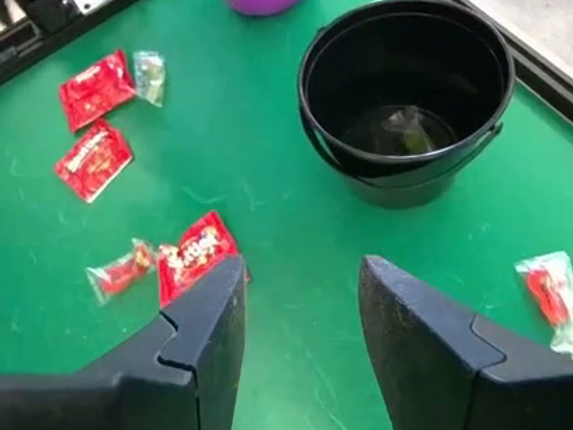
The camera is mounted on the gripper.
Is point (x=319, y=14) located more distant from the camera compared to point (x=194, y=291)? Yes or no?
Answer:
yes
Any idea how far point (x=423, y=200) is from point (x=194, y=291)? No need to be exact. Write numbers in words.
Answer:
three hundred thirty-two millimetres
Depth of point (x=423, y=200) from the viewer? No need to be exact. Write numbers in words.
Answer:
three hundred eighty-eight millimetres
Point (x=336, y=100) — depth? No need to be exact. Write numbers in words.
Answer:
three hundred ninety-eight millimetres
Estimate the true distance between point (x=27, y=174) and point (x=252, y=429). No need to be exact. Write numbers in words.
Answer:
three hundred seventy-one millimetres
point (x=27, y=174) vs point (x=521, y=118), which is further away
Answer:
point (x=27, y=174)
